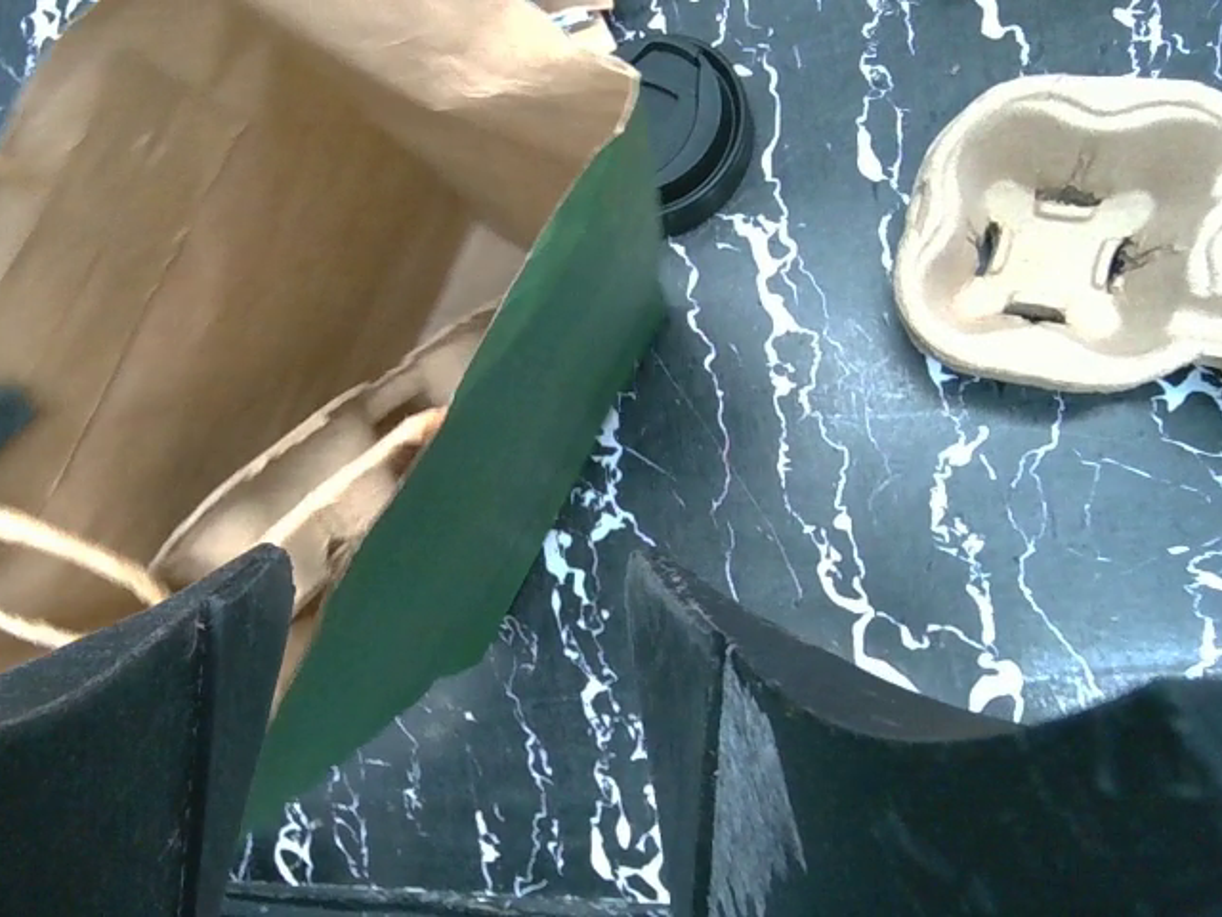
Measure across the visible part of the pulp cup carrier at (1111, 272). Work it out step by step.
Real size: about 10.8 cm
Opposite edges: (1091, 393), (1144, 78)
Size in the image = sqrt((1144 - 1091)^2 + (393 - 78)^2) = 319 px
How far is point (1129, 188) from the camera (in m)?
0.311
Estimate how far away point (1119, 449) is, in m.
0.336
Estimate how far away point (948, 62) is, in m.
0.362
